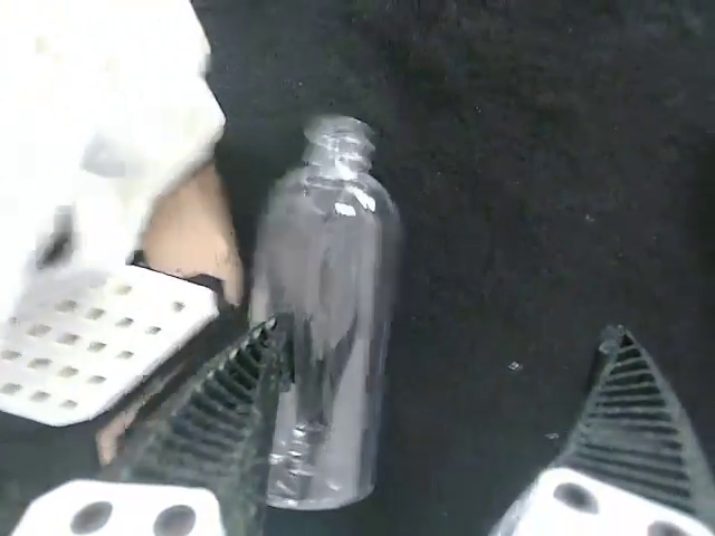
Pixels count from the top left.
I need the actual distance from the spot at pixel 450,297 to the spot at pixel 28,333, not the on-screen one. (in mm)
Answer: About 132 millimetres apart.
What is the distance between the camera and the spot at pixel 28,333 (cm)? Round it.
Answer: About 15 centimetres from the camera.
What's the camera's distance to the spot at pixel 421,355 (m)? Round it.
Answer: I'd estimate 0.17 metres.
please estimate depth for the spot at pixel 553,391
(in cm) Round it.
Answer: Somewhere near 17 centimetres.
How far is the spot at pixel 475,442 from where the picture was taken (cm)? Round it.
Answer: Approximately 17 centimetres.
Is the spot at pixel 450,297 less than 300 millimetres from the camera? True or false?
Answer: true
